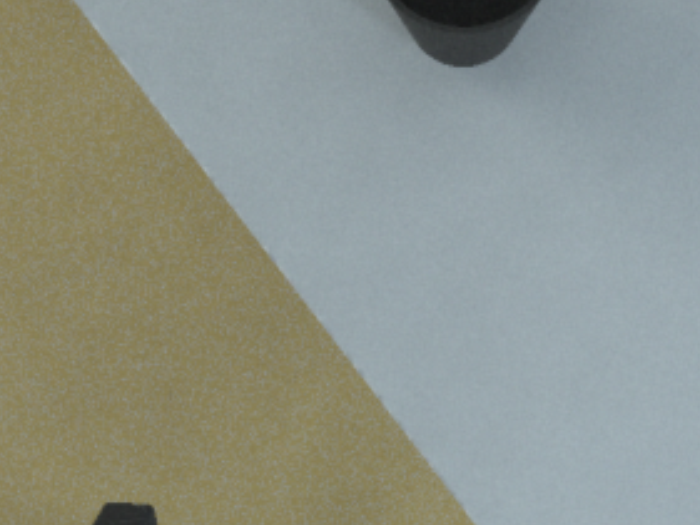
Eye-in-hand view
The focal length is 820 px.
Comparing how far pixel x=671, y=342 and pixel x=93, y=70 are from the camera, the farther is pixel x=93, y=70.
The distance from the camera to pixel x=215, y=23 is 0.479 metres.
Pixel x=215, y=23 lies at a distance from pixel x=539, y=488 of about 0.310 metres.
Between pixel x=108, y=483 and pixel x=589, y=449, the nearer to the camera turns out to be pixel x=589, y=449.
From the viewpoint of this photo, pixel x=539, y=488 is 0.424 metres away.
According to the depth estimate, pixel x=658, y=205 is 0.434 metres from the camera.
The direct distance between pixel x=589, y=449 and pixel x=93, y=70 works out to 1.153 metres.
